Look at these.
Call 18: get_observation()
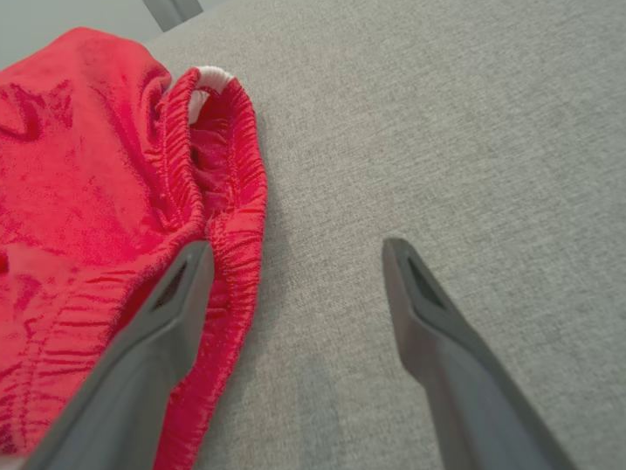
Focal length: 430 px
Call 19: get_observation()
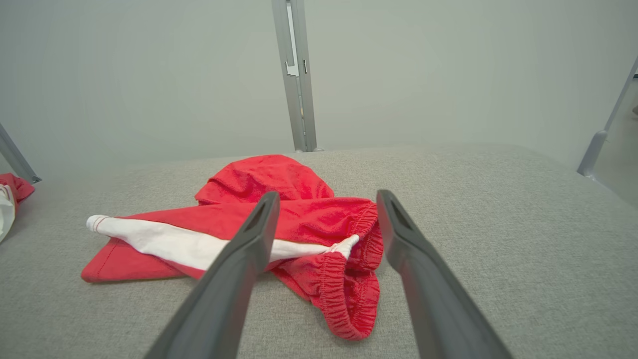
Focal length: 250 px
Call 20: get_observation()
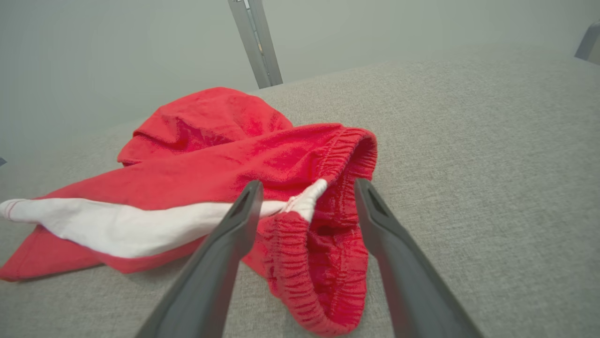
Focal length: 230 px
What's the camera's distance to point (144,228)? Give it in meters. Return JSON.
{"answer_m": 0.142}

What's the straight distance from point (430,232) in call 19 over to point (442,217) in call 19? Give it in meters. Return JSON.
{"answer_m": 0.032}

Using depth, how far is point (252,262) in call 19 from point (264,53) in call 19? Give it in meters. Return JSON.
{"answer_m": 0.700}

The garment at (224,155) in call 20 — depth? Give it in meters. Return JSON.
{"answer_m": 0.156}

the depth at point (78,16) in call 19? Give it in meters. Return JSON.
{"answer_m": 0.608}

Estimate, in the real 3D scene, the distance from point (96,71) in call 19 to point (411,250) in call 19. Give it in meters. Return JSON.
{"answer_m": 0.952}

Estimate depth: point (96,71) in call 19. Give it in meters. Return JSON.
{"answer_m": 0.676}

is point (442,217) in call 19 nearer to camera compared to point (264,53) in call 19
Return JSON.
{"answer": true}

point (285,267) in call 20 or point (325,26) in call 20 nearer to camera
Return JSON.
{"answer": "point (285,267) in call 20"}

